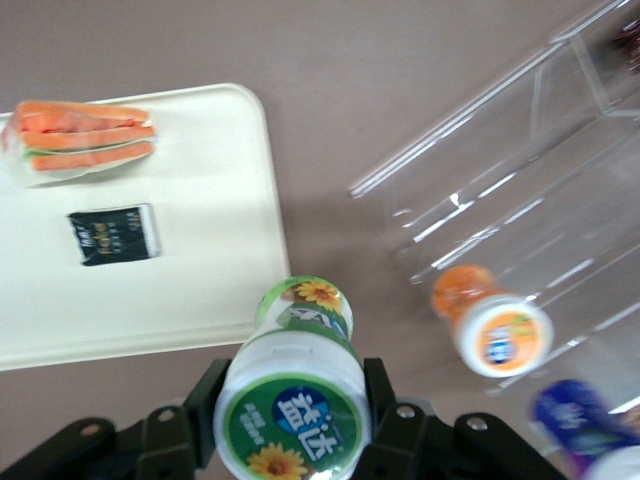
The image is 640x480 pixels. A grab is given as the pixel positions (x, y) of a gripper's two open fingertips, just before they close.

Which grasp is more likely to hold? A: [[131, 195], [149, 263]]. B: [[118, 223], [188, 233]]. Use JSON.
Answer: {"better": "A", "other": "finger_hits_object"}

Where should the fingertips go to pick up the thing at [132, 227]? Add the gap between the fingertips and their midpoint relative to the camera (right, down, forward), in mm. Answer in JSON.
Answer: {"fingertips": [[112, 268], [150, 198]], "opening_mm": 89, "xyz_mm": [-200, -7, 397]}

